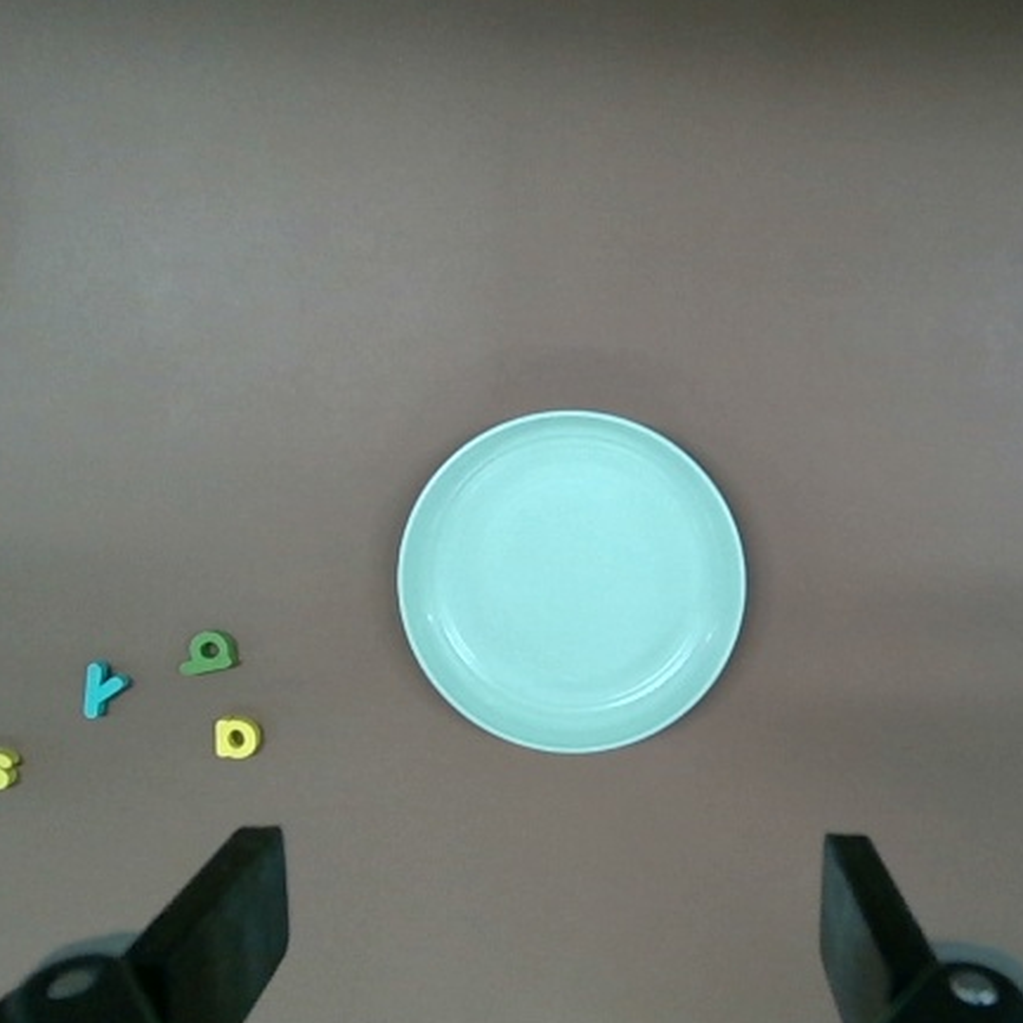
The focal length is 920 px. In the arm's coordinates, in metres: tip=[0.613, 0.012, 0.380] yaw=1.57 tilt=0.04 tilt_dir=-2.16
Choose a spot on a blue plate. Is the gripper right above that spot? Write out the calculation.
Blue plate: pixel (572, 582)
Going straight down, the gripper lands at: (617, 561)
Offset right in the picture ~ -0.026 m
Offset up in the picture ~ -0.013 m
Picture right, in the arm's axes = (cos(yaw), sin(yaw)) = (cos(1.57), sin(1.57)) = (0.001, 1.000)
Picture up, in the arm's axes = (-sin(yaw), cos(yaw)) = (-1.000, 0.001)
Move = offset right * picture right + offset up * picture up = -0.026 * (0.001, 1.000) + (-0.013) * (-1.000, 0.001) = (0.013, -0.026) m
New position = tip + move = (0.613, 0.012) + (0.013, -0.026) = (0.626, -0.014) m
Distance to move = sqrt(0.013**2 + (-0.026)**2) = 0.029 m
Lined up (within 0.02 m)? 0.029 >= 0.02, so no
